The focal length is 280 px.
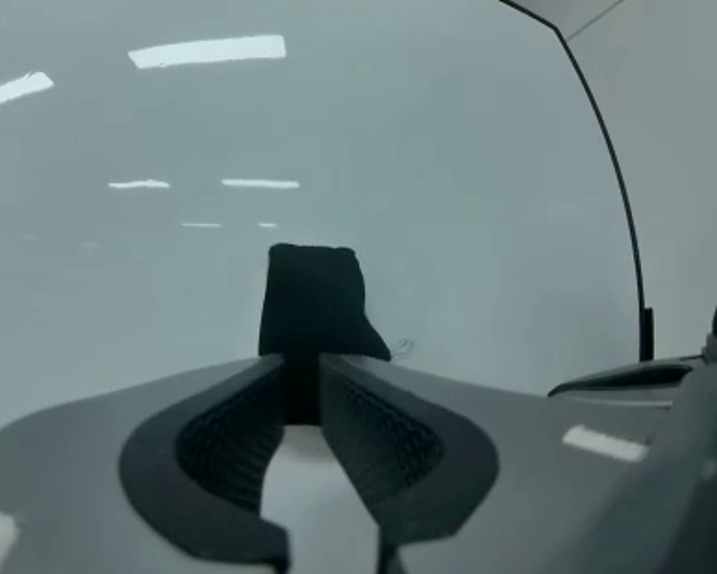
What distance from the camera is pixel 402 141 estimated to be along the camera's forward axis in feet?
0.768

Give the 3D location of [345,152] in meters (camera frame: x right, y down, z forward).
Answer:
(-0.009, -0.112, 0.216)

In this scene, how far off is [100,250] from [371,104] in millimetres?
263

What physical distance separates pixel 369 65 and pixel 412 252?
0.195 meters

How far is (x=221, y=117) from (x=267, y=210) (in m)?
0.091

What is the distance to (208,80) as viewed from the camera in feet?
0.579

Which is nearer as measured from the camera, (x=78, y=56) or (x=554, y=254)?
(x=78, y=56)

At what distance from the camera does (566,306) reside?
0.970ft

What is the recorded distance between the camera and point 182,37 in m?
0.165

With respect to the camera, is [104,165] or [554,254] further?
[554,254]

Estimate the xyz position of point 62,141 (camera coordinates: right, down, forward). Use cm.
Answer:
(-24.8, -10.9, 13.4)

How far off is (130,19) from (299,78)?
207 millimetres

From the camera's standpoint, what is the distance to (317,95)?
209 mm

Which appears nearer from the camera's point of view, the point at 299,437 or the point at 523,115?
the point at 299,437

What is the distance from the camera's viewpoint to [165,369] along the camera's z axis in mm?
169

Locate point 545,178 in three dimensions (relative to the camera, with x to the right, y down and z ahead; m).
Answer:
(0.232, -0.119, 0.299)

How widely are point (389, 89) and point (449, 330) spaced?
9.18 inches

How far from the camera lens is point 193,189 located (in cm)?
17.6

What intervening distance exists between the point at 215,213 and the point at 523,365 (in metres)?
0.310

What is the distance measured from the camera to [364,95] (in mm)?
224

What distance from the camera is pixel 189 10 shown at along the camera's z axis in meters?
0.165
